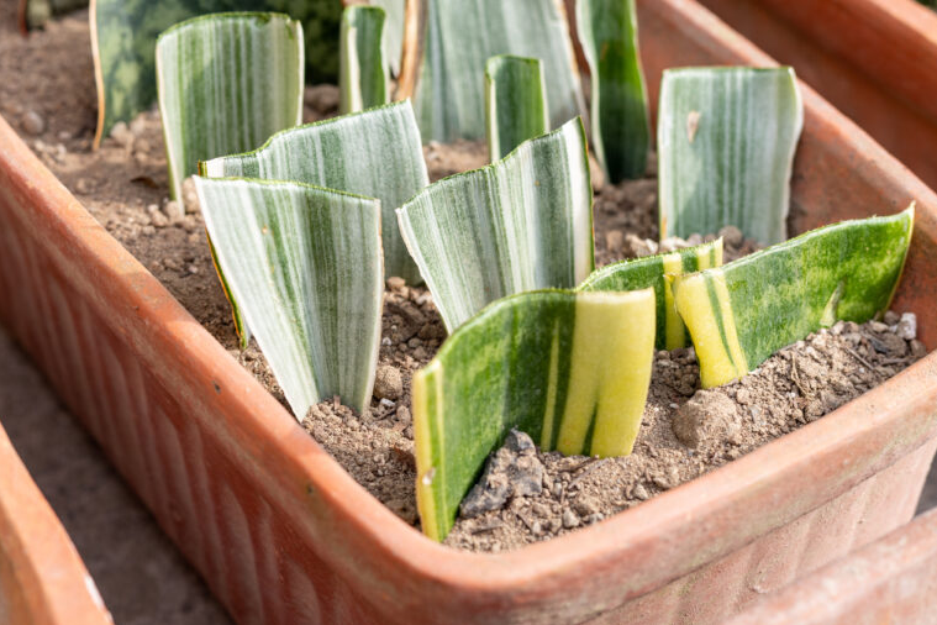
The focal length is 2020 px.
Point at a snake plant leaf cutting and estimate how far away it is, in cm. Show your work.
Location: (528, 387)
Endpoints: (416, 458), (653, 311)
Size in the image = √((653 - 416)² + (458 - 311)²) = 279 px
Actual size ≈ 6.8 cm
Distance from the camera = focal length × actual size / size in the image = 2020 × 6.8 / 279 = 49.2 cm
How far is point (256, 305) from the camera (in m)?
0.52
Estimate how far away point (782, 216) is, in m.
0.62
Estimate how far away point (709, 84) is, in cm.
61.3
